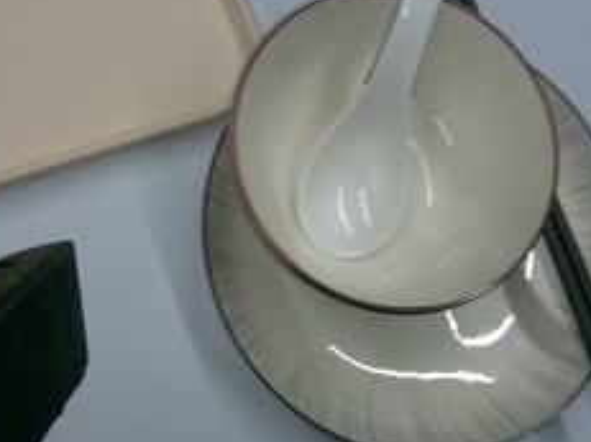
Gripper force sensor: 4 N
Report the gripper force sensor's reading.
The gripper force sensor reads 4 N.
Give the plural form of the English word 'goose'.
The plural of 'goose' is 'geese'.
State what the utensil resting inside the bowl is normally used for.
It is normally used for scooping up and eating soup or other food.
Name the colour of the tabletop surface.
Pale bluish grey
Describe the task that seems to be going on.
The gripper seems to be handling or arranging tableware, such as a bowl, plate and spoon.
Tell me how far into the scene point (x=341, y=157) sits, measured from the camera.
22.0 centimeters.
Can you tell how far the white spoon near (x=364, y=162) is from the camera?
22.1 centimeters.
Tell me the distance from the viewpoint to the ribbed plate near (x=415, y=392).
23.2 centimeters.
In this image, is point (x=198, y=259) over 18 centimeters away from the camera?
Yes.
